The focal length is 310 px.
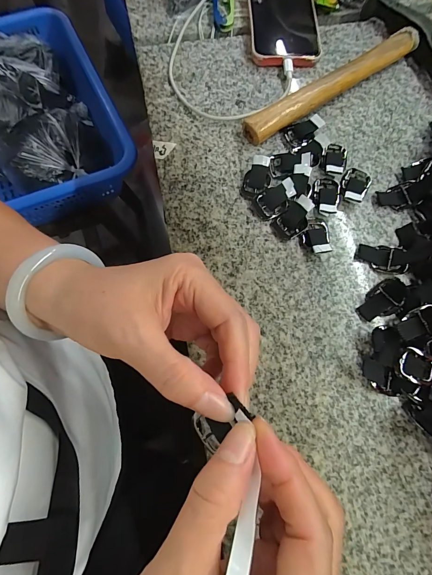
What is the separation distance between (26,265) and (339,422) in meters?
0.247

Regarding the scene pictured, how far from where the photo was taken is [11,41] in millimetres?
623

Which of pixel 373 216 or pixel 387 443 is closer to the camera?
pixel 387 443

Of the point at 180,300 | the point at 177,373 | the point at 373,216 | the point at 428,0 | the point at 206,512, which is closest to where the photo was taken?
the point at 206,512

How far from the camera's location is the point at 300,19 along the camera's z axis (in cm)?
38.2

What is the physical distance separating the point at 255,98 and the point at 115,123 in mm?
367

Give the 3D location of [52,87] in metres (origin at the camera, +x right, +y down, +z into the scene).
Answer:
(-0.303, -0.371, 0.583)

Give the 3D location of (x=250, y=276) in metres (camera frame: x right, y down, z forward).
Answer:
(0.031, -0.010, 0.267)

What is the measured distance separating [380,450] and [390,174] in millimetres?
251

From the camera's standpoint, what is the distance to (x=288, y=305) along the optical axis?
26.0cm

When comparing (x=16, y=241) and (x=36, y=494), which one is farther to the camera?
(x=16, y=241)

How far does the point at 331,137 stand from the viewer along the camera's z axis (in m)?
0.310

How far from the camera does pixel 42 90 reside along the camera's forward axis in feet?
1.828

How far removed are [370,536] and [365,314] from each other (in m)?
0.163

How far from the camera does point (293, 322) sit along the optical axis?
10.09 inches

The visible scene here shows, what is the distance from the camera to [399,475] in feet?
0.734

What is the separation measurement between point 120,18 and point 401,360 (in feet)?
4.785

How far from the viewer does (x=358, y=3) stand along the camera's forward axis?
359 millimetres

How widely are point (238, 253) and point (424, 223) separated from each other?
169 millimetres

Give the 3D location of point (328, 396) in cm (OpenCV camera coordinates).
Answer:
(9.0, 8.7, 24.0)

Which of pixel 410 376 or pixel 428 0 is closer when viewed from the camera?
pixel 410 376

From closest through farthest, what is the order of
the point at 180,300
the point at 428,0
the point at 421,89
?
the point at 180,300
the point at 421,89
the point at 428,0

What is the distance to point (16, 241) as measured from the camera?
252 millimetres
